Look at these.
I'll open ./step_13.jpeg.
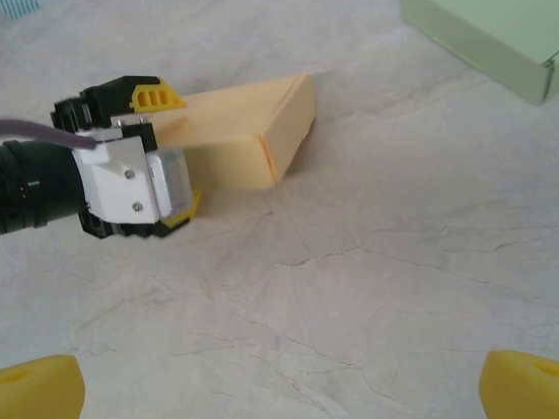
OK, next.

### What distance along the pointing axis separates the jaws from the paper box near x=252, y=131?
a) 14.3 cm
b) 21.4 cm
b

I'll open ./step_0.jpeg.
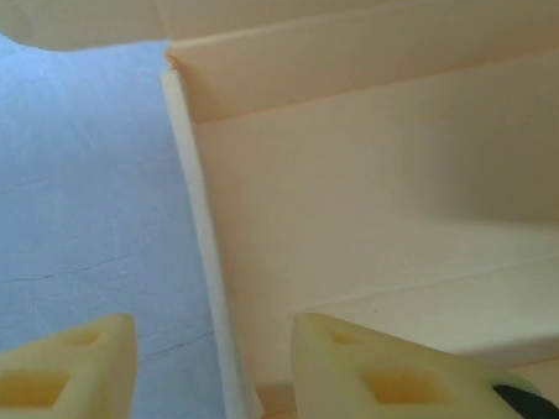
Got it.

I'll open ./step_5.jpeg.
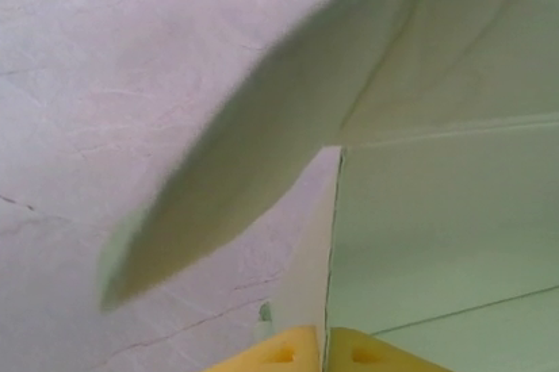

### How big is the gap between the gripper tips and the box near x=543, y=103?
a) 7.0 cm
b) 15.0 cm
a

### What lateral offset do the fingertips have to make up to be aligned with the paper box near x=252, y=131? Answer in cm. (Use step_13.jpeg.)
left: 1.7 cm

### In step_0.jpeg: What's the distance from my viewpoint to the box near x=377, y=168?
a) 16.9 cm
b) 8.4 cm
a

